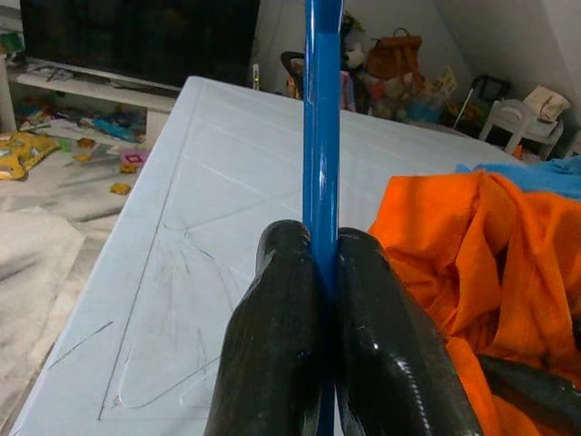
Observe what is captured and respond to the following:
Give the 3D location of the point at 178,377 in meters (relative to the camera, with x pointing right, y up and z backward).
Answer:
(-0.054, -0.075, -0.173)

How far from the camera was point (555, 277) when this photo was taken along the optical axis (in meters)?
0.190

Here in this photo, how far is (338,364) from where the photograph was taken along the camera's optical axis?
0.237 feet

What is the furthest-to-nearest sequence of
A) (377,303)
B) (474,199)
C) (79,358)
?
(474,199), (79,358), (377,303)

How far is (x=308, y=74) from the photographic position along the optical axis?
3.68 inches

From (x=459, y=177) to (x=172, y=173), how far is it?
0.252 metres

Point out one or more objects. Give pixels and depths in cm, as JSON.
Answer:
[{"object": "blue bar", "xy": [320, 110], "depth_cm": 8.8}]

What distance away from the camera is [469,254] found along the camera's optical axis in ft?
0.655

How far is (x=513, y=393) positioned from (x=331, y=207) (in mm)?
163

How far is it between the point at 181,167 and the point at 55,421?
26.2 cm

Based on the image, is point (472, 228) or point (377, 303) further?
point (472, 228)

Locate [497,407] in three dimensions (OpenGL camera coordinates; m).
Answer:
(0.097, -0.090, -0.174)

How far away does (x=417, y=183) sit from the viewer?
0.239 meters

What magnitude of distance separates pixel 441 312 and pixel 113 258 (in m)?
0.198

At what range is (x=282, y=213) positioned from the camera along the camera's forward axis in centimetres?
35.0

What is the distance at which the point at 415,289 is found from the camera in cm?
20.4

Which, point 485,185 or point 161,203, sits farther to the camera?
point 161,203

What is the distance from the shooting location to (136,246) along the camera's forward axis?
247 millimetres
